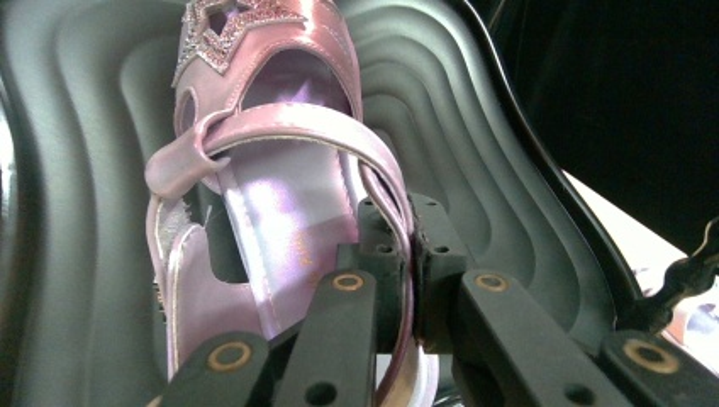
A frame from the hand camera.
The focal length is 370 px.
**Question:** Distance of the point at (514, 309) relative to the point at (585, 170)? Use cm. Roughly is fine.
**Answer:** Roughly 116 centimetres

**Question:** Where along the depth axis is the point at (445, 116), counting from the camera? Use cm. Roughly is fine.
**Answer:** Roughly 22 centimetres

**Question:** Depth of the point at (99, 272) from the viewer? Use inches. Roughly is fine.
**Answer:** Roughly 5 inches

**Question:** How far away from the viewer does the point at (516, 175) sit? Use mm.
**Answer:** Roughly 212 millimetres

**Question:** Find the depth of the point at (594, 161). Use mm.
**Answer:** Roughly 1019 millimetres

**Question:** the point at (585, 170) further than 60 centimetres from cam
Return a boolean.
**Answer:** True

